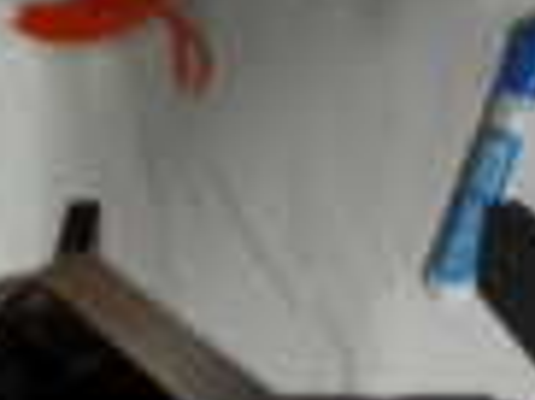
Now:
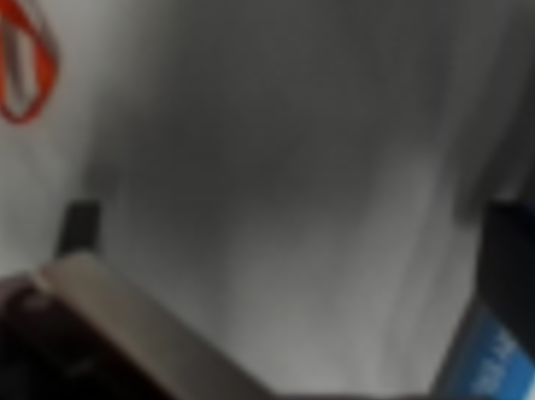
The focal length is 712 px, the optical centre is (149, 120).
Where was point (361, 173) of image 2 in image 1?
[384, 124]
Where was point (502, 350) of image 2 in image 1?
[468, 226]
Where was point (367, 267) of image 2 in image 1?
[388, 180]
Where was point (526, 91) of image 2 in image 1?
[476, 74]
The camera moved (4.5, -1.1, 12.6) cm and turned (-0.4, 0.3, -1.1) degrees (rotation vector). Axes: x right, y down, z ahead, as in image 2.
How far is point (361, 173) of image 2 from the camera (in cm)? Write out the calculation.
In image 1: (384, 124)
Lens distortion: small
With the camera's turn undone = (384, 124) rotated by (0.4, -0.3, 1.1) degrees = (380, 123)
Shift in y = 123 − 173 = -50 px
Pixels from centre = 123 − 120 = 3 px
Depth = (focal length × move down − pixels from centre × move ahead) / shift = (712 × (-1.1) − 3 × 12.6) / (-50) = (-783.2 − 37.8) / (-50) = -821 / (-50) = 16.4 cm
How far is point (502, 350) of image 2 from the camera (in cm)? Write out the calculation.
In image 1: (468, 226)
Lens distortion: small
With the camera's turn undone = (468, 226) rotated by (0.4, -0.3, 1.1) degrees = (461, 227)
Shift in y = 227 − 350 = -123 px
Pixels from centre = 227 − 120 = 107 px
Depth = (focal length × move down − pixels from centre × move ahead) / shift = (712 × (-1.1) − 107 × 12.6) / (-123) = (-783.2 − 1348.2) / (-123) = -2131.4 / (-123) = 17.3 cm
